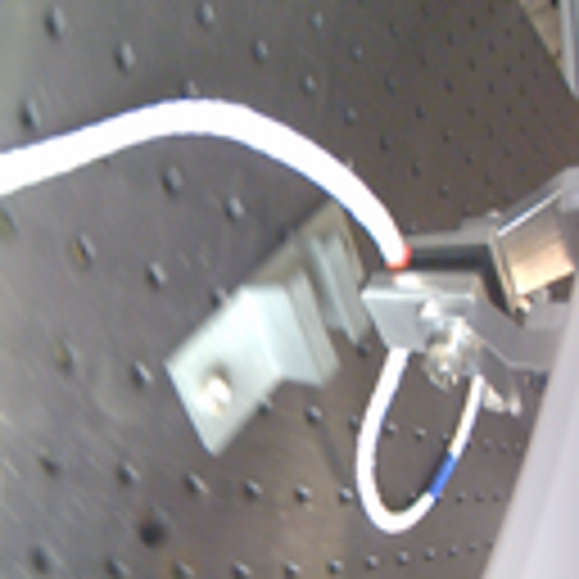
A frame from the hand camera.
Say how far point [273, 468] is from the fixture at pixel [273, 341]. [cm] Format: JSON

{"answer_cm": 4.0}

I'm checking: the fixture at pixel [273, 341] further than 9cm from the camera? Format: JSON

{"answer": true}

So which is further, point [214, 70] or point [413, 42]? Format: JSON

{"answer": "point [413, 42]"}

